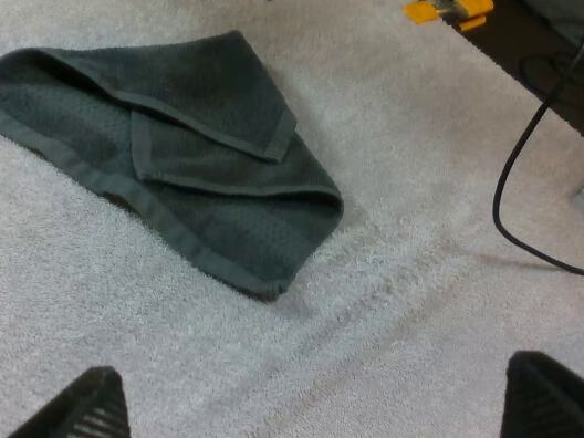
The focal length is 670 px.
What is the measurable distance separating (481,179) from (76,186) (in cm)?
33.9

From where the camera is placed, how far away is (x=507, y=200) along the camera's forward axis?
0.587 m

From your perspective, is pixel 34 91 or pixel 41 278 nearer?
pixel 41 278

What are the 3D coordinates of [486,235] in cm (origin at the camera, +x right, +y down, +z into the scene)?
(15.9, 1.3, 55.5)

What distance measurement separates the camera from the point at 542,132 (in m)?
0.658

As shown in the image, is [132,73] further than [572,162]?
No

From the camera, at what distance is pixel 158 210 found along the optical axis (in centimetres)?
47.9

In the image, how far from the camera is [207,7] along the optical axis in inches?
24.82

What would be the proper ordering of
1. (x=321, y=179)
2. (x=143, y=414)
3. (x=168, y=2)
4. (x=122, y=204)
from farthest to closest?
(x=168, y=2) > (x=321, y=179) > (x=122, y=204) > (x=143, y=414)

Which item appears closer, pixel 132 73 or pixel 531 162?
pixel 132 73

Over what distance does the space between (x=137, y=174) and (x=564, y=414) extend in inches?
17.34

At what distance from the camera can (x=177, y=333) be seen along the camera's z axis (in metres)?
0.429

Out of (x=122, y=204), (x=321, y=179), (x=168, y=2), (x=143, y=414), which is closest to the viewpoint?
(x=143, y=414)

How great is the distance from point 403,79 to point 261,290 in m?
0.290

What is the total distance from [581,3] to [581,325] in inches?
33.57

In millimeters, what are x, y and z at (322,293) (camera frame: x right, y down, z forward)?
(22, 53, 477)

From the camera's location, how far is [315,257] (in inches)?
19.48

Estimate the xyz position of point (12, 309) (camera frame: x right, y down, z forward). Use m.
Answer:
(-0.170, 0.055, 0.410)

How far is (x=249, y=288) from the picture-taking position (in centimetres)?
45.9

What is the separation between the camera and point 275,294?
46.5 cm

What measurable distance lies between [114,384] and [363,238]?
0.429 m

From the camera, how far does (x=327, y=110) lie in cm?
59.3

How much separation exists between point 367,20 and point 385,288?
0.316 m
